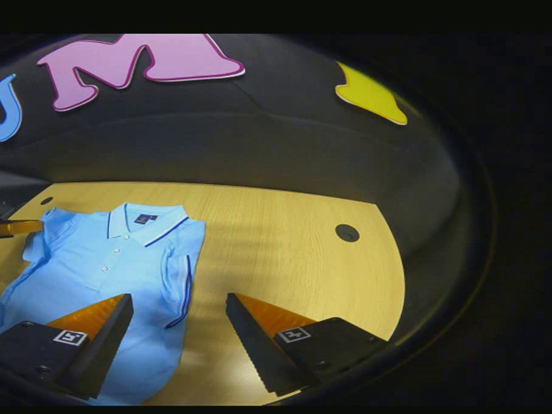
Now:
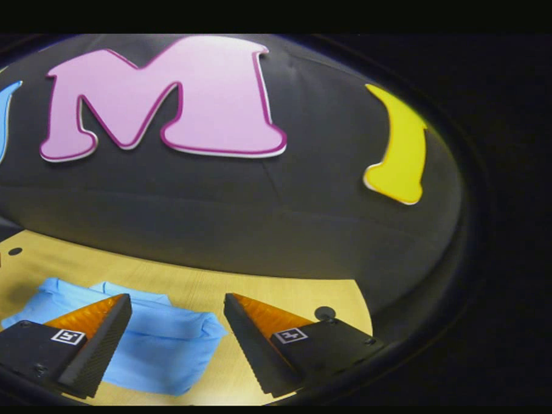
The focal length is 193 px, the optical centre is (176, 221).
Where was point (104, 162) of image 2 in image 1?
[106, 100]
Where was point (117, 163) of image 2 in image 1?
[117, 99]
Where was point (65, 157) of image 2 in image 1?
[75, 105]
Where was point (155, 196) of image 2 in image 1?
[153, 120]
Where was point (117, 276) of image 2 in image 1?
[137, 199]
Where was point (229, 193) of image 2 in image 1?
[212, 108]
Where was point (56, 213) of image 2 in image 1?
[77, 157]
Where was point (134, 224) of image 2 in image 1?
[143, 149]
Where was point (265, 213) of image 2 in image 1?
[250, 122]
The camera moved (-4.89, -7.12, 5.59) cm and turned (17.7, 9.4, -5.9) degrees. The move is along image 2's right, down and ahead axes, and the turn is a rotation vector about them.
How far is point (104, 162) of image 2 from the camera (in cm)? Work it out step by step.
In image 1: (106, 100)
Lens distortion: too large to triangulate
Estimated depth ≈ 27.8 cm
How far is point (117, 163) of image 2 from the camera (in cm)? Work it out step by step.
In image 1: (117, 99)
Lens distortion: too large to triangulate
Estimated depth ≈ 27.6 cm
